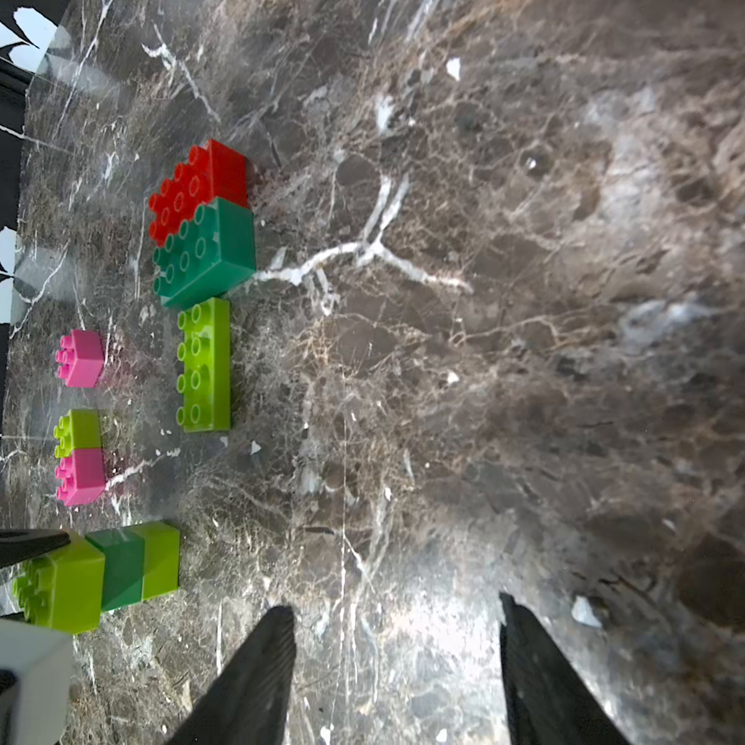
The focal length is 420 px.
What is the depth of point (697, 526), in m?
0.092
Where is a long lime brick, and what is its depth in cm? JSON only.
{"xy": [159, 575], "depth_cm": 23.1}
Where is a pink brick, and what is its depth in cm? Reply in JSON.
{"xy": [81, 347], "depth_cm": 33.4}
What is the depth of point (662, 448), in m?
0.097
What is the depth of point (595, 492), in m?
0.105
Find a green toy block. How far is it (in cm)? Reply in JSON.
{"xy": [205, 259], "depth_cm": 20.2}
